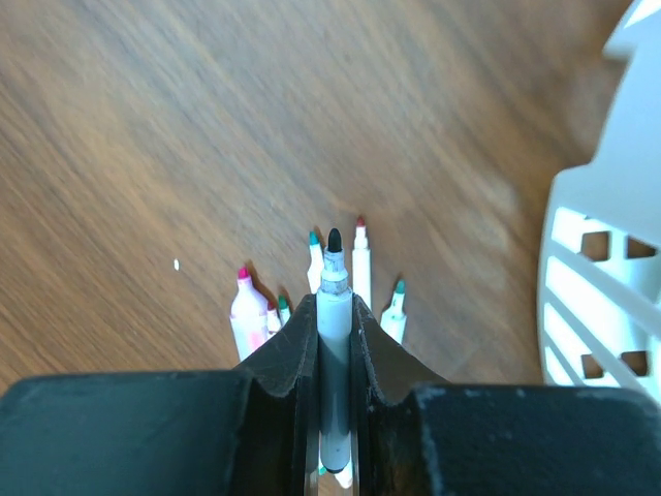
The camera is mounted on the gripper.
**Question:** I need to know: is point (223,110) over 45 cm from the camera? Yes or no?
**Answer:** no

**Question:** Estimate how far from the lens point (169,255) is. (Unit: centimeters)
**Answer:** 22

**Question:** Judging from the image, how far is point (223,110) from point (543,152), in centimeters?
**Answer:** 16

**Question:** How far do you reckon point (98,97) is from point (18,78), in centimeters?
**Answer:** 4

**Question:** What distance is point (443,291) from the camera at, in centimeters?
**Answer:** 21

